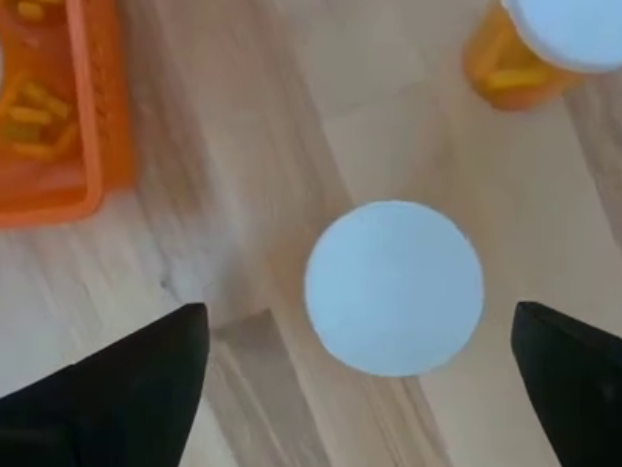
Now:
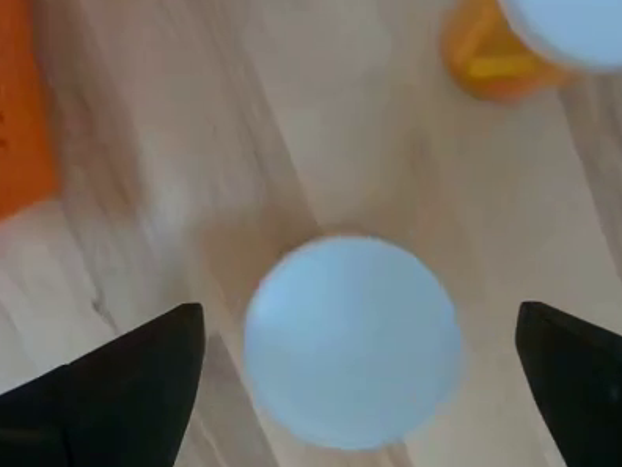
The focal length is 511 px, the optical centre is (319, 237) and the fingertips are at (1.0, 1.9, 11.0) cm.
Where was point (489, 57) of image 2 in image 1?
[505, 70]
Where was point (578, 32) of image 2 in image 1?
[574, 37]
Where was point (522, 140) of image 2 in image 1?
[534, 142]
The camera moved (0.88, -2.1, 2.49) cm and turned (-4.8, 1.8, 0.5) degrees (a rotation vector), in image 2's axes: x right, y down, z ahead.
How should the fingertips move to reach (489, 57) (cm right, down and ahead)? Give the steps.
Same point in image 1: (505, 70)
Lens distortion: small
With the camera's turn undone = (505, 70) rotated by (4.8, -1.8, -0.5) degrees = (491, 22)
Disparity in y = 22 - 57 = -35 px
Pixels from centre = 22 - 237 = -215 px
Depth = (focal length * move down - pixels from centre * move ahead) / disparity = (511 * (-2.1) - (-215) * 2.49) / (-35) = (-1073.1 - (-535.35)) / (-35) = -537.75 / (-35) = 15.4 cm
Right of the camera = (x - centre x) * depth / focal length = (489 - 319) * 15.4 / 511 = 5.1 cm
Down from the camera = (y - centre y) * depth / focal length = (57 - 237) * 15.4 / 511 = -5.4 cm
Offset = (right, down, depth) - fingertips = (5.1, -5.4, 15.4) - (1.0, 1.9, 11.0) = (4.1, -7.3, 4.4) cm
Is that point where the fingertips would close? no
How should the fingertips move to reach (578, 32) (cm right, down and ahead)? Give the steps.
Same point in image 1: (574, 37)
Lens distortion: small
With the camera's turn undone = (574, 37) rotated by (4.8, -1.8, -0.5) degrees = (561, -13)
Disparity in y = -13 - 32 = -45 px
Pixels from centre = -13 - 237 = -250 px
Depth = (focal length * move down - pixels from centre * move ahead) / disparity = (511 * (-2.1) - (-250) * 2.49) / (-45) = (-1073.1 - (-622.5)) / (-45) = -450.6 / (-45) = 10.0 cm
Right of the camera = (x - centre x) * depth / focal length = (578 - 319) * 10.0 / 511 = 5.1 cm
Down from the camera = (y - centre y) * depth / focal length = (32 - 237) * 10.0 / 511 = -4.0 cm
Offset = (right, down, depth) - fingertips = (5.1, -4.0, 10.0) - (1.0, 1.9, 11.0) = (4.1, -5.9, -1.0) cm
Is that point where the fingertips would close? no
